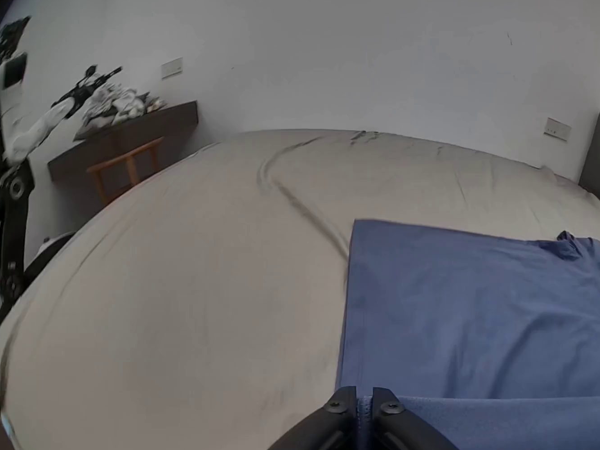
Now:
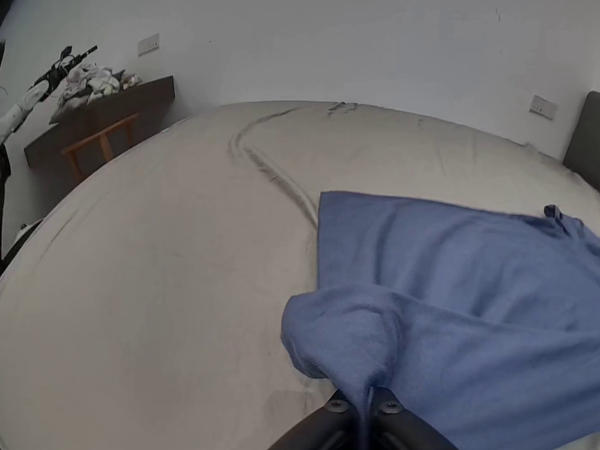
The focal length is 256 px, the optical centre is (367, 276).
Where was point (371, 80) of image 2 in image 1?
[389, 108]
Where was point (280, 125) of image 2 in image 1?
[305, 155]
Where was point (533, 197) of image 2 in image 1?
[549, 223]
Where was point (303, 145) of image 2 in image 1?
[329, 177]
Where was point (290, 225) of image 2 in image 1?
[324, 259]
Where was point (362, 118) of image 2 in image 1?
[383, 148]
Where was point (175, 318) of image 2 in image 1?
[217, 347]
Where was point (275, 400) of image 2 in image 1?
hidden
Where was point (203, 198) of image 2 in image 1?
[237, 229]
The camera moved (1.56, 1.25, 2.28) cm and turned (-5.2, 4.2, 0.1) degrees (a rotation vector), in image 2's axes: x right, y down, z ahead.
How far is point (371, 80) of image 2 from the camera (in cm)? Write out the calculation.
Same point in image 1: (389, 108)
Lens distortion: too large to triangulate
Depth ≈ 96.8 cm
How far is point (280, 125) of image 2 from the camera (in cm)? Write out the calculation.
Same point in image 1: (305, 155)
Lens distortion: too large to triangulate
Depth ≈ 69.1 cm
